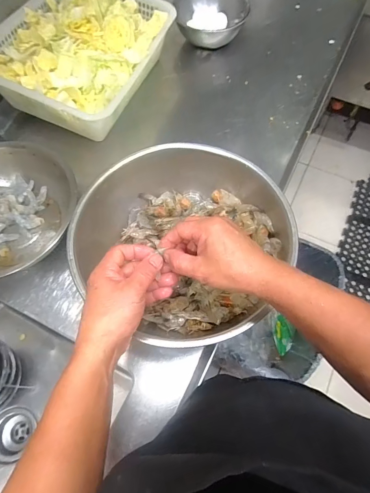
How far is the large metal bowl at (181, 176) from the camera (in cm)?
50.6
